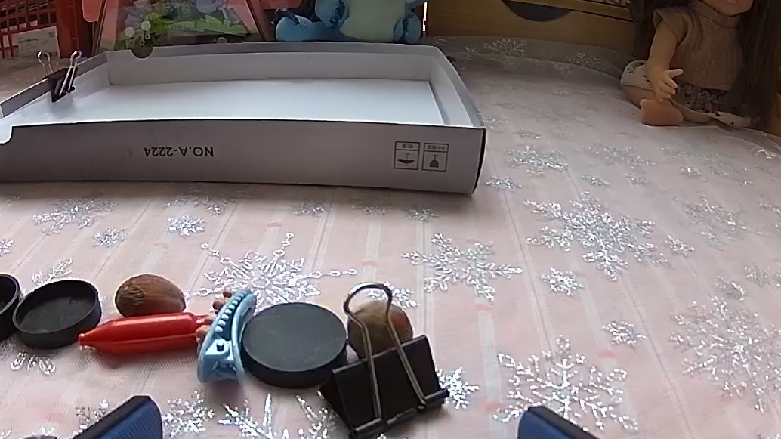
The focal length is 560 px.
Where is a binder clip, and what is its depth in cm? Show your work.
Position in the image: (378, 393)
Opposite edges: (328, 380), (421, 335)
Apparent size = sqrt((421 - 328)**2 + (380 - 335)**2) = 103 px
True size ~ 3.1 cm
Distance from the camera = focal length * true size / apparent size = 560 * 3.1 / 103 = 16.9 cm
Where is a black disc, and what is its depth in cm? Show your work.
Position in the image: (294, 344)
Opposite edges: (242, 345), (346, 345)
Apparent size = 346 - 242 = 104 px
True size ~ 3.2 cm
Distance from the camera = focal length * true size / apparent size = 560 * 3.2 / 104 = 17.2 cm
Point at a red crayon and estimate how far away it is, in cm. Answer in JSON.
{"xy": [168, 331], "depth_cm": 17.5}
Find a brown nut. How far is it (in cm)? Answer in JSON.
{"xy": [143, 294], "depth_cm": 18.1}
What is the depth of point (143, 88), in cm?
45.5
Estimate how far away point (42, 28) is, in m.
0.55
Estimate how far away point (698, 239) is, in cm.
25.6
